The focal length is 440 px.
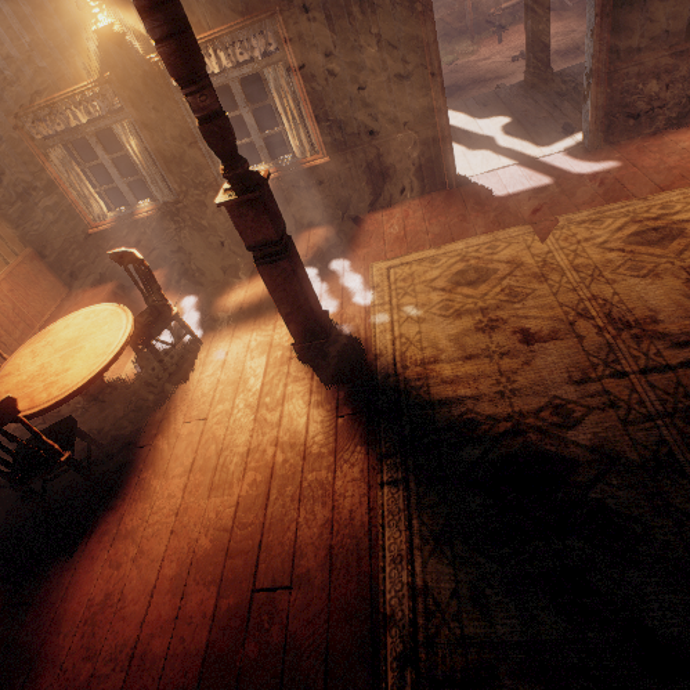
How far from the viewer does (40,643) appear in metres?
2.95

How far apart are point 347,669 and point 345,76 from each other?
17.1 ft

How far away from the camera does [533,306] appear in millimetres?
3723

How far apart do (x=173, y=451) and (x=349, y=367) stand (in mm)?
1671

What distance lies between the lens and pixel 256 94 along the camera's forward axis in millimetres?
14043

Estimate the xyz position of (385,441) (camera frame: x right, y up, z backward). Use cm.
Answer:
(28, -68, -324)

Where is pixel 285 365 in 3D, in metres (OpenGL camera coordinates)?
(-0.56, -0.18, -4.15)

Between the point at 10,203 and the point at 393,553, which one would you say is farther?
the point at 10,203

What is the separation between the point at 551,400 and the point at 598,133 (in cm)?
377

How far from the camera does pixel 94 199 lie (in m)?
5.77

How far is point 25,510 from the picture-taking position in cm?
381

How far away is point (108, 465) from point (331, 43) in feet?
15.5

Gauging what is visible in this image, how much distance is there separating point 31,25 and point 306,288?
428 cm

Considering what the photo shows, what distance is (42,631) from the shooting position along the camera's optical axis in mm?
3008

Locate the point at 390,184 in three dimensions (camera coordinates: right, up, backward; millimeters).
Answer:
(577, 2067, -5580)

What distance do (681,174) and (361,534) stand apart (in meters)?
4.58

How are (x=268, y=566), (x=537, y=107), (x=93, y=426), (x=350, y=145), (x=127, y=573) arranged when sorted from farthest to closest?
(x=537, y=107), (x=350, y=145), (x=93, y=426), (x=127, y=573), (x=268, y=566)

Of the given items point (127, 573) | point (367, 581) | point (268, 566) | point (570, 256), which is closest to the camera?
point (367, 581)

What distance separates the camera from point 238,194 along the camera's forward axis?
305 centimetres

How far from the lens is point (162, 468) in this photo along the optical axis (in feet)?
12.2

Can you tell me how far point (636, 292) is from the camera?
3509mm

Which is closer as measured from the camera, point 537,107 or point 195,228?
point 195,228

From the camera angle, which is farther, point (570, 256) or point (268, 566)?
point (570, 256)
